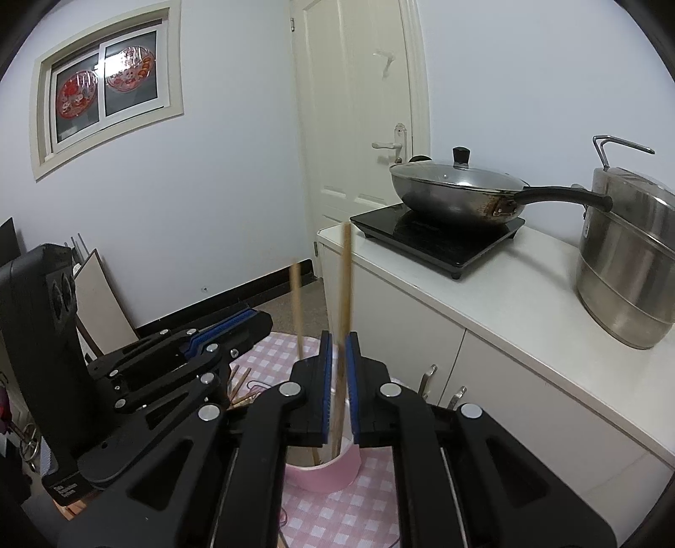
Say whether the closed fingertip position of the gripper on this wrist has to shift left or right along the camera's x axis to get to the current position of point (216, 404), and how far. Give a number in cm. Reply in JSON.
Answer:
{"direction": "left", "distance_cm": 3.7}

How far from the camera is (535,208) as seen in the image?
1.820ft

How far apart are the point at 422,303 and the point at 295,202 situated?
1.443 metres

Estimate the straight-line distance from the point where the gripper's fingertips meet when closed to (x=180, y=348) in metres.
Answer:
0.100

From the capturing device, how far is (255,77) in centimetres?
116.2

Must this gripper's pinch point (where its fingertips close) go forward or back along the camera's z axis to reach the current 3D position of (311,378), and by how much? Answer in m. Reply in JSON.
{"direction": "back", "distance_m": 0.042}

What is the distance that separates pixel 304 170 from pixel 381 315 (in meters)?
1.321

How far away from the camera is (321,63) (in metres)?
1.009

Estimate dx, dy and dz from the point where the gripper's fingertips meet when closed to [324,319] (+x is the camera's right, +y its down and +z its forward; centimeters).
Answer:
(-7.5, 22.8, 139.4)

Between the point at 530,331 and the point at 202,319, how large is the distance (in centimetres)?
174.4

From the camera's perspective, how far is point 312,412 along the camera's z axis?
7.3cm

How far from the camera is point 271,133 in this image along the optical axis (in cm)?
138.5

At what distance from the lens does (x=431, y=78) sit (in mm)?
639

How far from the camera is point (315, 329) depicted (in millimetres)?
1457

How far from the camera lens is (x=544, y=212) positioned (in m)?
0.536

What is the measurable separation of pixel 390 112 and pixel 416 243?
694 mm

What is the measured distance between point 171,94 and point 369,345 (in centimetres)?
156.8

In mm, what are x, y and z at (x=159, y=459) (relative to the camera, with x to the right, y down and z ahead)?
(-46, 48, 42)

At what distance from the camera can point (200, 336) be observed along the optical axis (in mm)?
142

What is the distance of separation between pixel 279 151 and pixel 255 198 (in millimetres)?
330

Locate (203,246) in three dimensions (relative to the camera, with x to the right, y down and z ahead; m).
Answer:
(-0.819, -0.172, 1.448)

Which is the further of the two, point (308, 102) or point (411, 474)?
point (308, 102)

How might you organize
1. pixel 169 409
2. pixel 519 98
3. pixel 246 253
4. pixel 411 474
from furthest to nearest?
pixel 246 253 > pixel 519 98 > pixel 169 409 > pixel 411 474

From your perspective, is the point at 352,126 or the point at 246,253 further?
the point at 246,253

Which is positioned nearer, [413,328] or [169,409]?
[169,409]

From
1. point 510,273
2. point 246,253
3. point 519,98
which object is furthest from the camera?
point 246,253

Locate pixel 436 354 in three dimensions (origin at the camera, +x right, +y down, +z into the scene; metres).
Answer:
(0.166, 0.135, 0.400)
